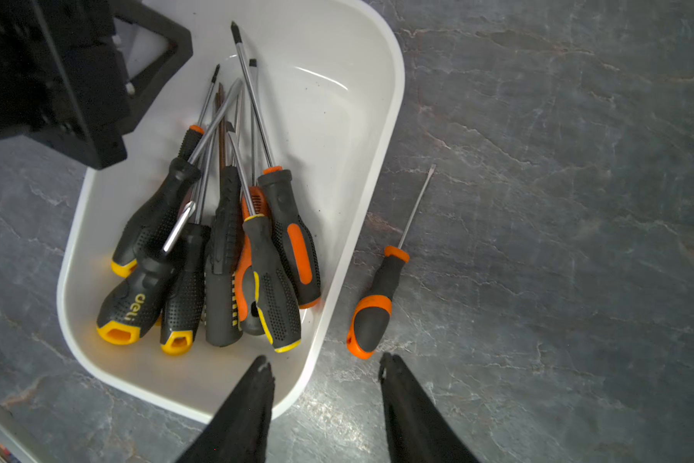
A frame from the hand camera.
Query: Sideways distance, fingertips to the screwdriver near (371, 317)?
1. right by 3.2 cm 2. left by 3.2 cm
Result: 1. right by 3.2 cm
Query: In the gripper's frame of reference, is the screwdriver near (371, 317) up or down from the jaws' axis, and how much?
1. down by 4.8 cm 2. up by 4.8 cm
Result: 1. down by 4.8 cm
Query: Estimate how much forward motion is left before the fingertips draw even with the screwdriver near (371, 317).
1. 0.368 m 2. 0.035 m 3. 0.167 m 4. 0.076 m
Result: 4. 0.076 m
